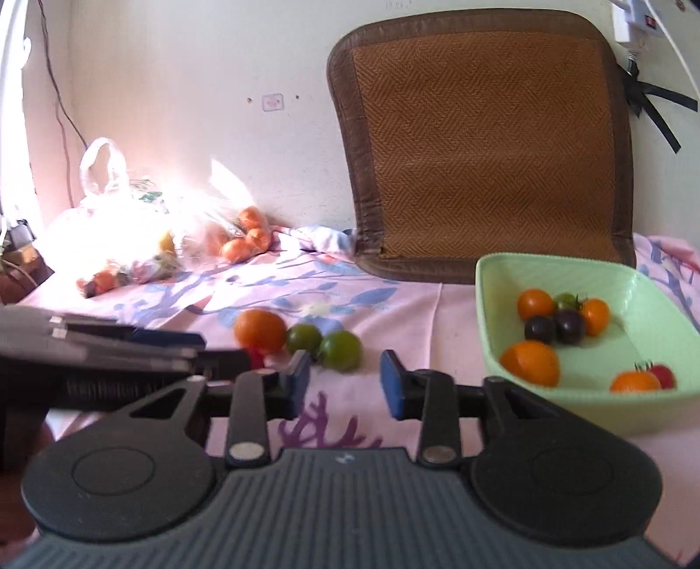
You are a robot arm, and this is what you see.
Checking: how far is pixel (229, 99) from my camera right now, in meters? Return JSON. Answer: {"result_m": 0.418}
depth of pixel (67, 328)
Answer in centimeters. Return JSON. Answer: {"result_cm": 13.1}
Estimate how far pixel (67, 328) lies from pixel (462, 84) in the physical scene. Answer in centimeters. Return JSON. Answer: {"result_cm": 42.7}
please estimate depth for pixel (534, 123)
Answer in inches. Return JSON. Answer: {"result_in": 11.9}
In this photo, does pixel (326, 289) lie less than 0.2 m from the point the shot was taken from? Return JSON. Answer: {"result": false}
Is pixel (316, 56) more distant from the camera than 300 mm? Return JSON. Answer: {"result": true}
